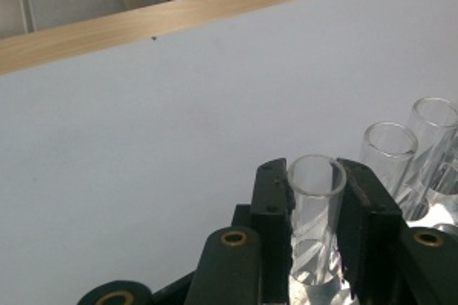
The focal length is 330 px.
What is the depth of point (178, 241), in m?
0.199
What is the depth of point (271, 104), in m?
0.273
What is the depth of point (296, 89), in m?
0.285
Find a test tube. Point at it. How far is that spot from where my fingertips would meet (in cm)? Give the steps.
Where the fingertips would meet: at (306, 188), depth ≈ 11.2 cm
Test tube: at (316, 173), depth ≈ 9.7 cm
Forward = object depth - fingertip depth = 9.7 - 11.2 = -1.5 cm
Right of the fingertips ≈ 0.2 cm
Down from the fingertips ≈ -0.5 cm
Distance = sqrt(forward^2 + right^2 + down^2) = sqrt((-1.5)^2 + 0.2^2 + (-0.5)^2) = 1.6 cm
